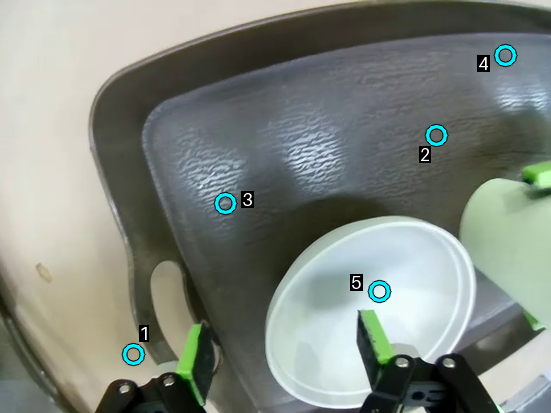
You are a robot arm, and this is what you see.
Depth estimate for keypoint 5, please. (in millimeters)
176 millimetres

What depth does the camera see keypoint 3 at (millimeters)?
163 millimetres

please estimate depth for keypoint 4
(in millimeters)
168 millimetres

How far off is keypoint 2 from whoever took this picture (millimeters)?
175 millimetres

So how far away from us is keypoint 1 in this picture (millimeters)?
181 millimetres

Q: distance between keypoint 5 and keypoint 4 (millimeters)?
202 millimetres

